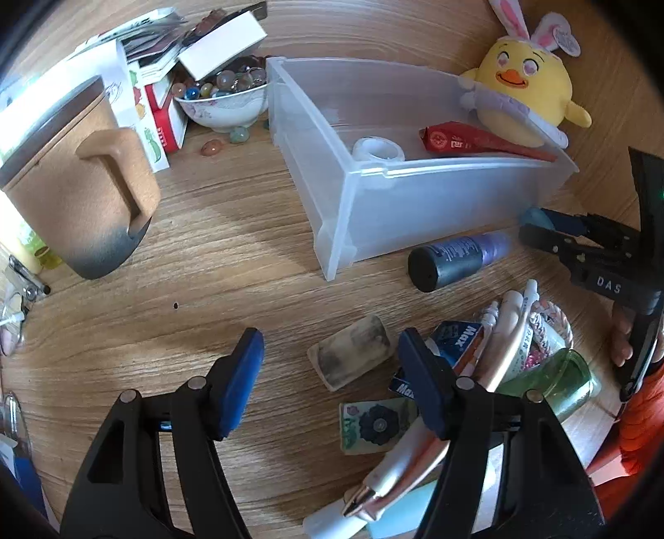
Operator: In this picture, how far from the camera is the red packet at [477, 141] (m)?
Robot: 0.176 metres
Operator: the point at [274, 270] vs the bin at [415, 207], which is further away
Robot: the point at [274, 270]
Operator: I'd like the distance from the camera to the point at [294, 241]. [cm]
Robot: 15.4 centimetres
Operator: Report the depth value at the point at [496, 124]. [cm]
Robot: 22.3 centimetres
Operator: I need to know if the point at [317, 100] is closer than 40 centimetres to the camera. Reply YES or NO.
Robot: YES
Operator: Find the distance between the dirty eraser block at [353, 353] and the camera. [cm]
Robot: 11.4 centimetres
